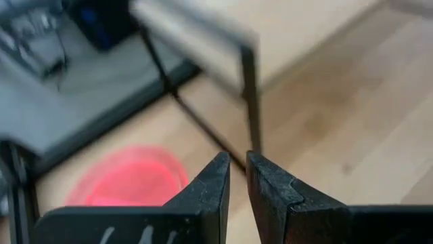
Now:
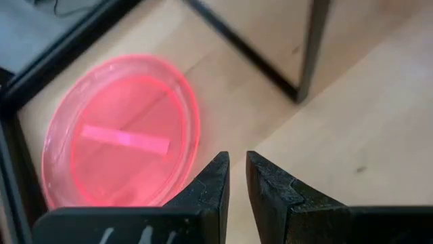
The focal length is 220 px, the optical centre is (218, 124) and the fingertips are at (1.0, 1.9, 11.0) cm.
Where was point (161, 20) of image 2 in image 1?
[165, 121]
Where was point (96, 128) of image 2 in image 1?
[105, 198]
